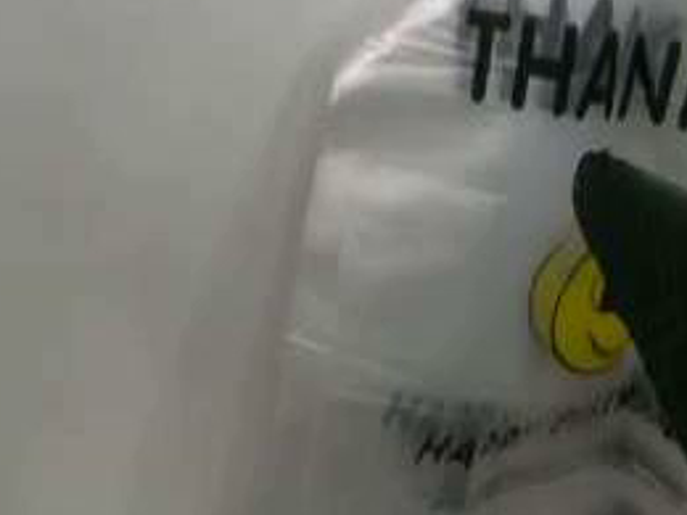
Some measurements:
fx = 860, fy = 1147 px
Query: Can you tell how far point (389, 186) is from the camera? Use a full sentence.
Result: Point (389, 186) lies at roughly 15.0 inches from the camera.
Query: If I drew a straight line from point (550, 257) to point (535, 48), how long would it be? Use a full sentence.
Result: Point (550, 257) and point (535, 48) sit about 2.9 inches from each other.
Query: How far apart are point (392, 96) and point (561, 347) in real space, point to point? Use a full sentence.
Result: distance from point (392, 96) to point (561, 347) is roughly 4.9 inches
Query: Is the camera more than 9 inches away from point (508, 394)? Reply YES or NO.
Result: YES.
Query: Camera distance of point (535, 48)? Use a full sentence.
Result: Seen from the camera, point (535, 48) lies at a depth of 14.9 inches.
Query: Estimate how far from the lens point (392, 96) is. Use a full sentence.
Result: The range from the camera to point (392, 96) is 14.8 inches.
